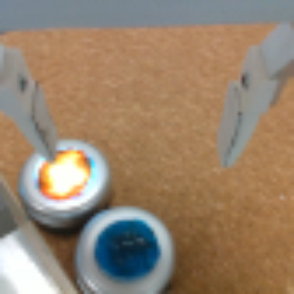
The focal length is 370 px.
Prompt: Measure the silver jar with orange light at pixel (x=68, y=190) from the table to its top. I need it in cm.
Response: 4.2 centimeters

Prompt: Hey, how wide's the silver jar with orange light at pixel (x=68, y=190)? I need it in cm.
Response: 6.2 centimeters

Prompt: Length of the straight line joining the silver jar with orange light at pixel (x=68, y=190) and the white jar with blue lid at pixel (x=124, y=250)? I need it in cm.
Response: 6.2 centimeters

